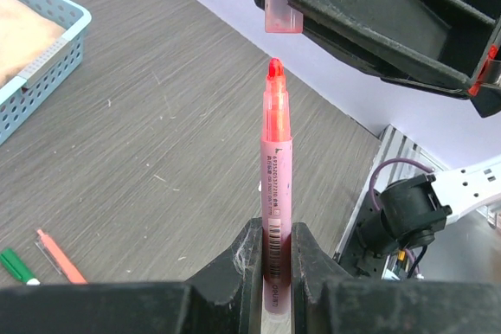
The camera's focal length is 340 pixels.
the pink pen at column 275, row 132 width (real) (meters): 0.010
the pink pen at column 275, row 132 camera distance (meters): 0.111
